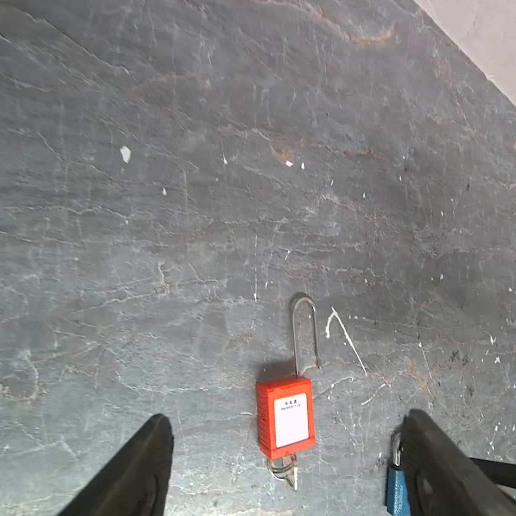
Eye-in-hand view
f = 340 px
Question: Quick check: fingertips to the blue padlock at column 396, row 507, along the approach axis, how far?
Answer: The blue padlock at column 396, row 507 is 0.104 m ahead.

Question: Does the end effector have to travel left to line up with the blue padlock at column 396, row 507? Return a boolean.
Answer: false

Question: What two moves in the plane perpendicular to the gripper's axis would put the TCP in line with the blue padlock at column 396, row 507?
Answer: The gripper should go 0.098 m right and 0.238 m down.

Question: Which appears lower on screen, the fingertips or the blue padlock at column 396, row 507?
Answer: The blue padlock at column 396, row 507 is lower in the photo.

